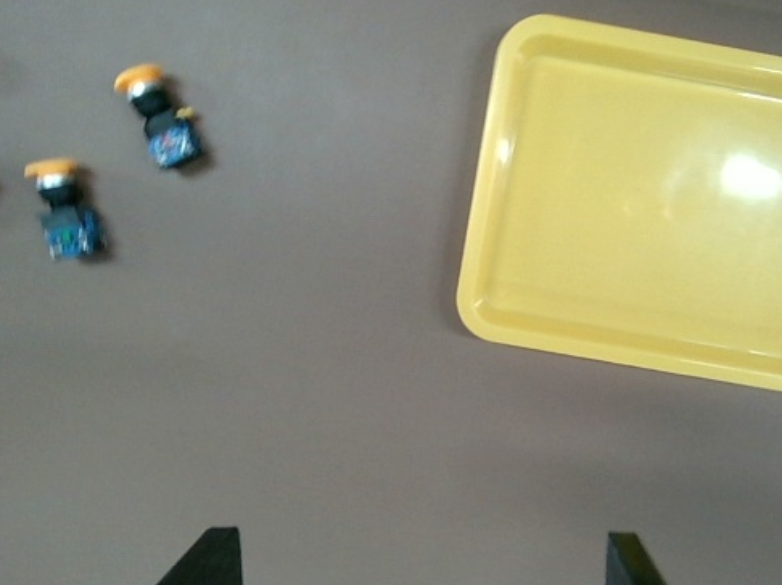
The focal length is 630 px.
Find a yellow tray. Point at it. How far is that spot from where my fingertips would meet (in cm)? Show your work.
Where the fingertips would meet: pixel (429, 545), depth: about 16.4 cm
Yellow tray: pixel (683, 195), depth: about 53.1 cm
Forward = object depth - fingertip depth = 53.1 - 16.4 = 36.7 cm
Right of the fingertips: about 19.2 cm
Down from the fingertips: about -16.6 cm
Distance = sqrt(forward^2 + right^2 + down^2) = sqrt(36.7^2 + 19.2^2 + (-16.6)^2) = 44.6 cm
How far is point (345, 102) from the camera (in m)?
0.53
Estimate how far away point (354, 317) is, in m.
0.56
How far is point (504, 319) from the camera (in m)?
0.54
